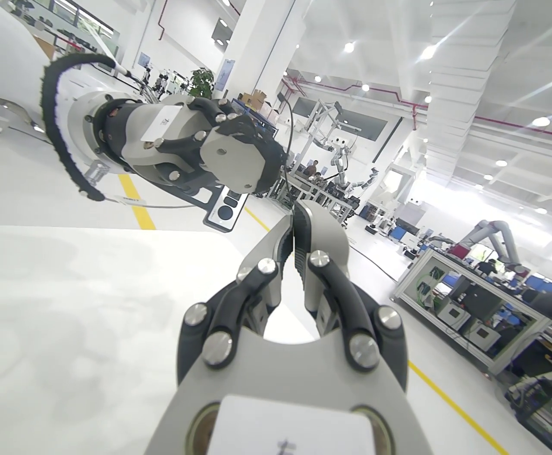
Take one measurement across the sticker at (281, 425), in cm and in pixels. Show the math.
Actual size ≈ 3.5 cm
Opposite edges: (214, 425), (371, 425)
Apparent size = 371 − 214 = 157 px
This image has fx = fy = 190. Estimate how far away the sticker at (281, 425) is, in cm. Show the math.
Depth = focal length × actual size ÷ apparent size = 190 × 3.5 ÷ 157 = 4.2 cm
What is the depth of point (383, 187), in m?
6.29
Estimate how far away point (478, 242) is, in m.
2.68
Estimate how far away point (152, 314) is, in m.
0.29
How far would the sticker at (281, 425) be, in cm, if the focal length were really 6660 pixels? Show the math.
Depth = focal length × actual size ÷ apparent size = 6660 × 3.5 ÷ 157 = 148.5 cm
